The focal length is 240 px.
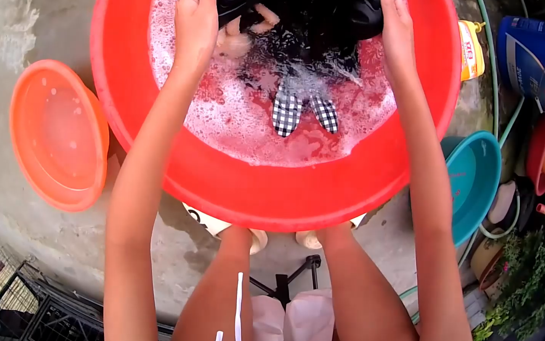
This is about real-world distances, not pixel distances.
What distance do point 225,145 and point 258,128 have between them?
0.233ft

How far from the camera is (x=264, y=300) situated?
0.387m

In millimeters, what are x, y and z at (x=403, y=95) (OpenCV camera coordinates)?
(161, -85, 242)

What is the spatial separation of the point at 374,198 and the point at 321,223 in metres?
0.095

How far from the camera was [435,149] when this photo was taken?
246 mm

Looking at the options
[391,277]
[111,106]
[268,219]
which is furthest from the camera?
[391,277]

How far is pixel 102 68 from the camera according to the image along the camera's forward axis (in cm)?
24.2

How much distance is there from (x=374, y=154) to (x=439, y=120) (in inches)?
5.52

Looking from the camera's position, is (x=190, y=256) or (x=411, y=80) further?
(x=190, y=256)

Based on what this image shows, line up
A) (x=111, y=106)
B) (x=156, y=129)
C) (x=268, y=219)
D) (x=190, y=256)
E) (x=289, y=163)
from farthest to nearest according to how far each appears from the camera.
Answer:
(x=190, y=256) > (x=289, y=163) > (x=268, y=219) > (x=111, y=106) > (x=156, y=129)

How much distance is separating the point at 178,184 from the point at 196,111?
5.59 inches

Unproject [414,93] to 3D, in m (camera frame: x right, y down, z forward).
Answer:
(0.174, -0.085, 0.233)

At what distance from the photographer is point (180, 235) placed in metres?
0.584

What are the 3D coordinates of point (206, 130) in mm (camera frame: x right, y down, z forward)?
(-120, -71, 412)

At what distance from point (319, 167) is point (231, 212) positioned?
0.195m

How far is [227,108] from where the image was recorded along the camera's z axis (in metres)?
0.396

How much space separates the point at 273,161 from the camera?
457 millimetres

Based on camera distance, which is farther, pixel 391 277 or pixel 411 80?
pixel 391 277

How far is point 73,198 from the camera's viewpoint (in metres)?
0.418

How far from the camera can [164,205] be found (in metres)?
0.539

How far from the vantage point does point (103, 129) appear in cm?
34.4

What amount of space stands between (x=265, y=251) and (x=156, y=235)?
30.5cm

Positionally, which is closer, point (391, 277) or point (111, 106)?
point (111, 106)
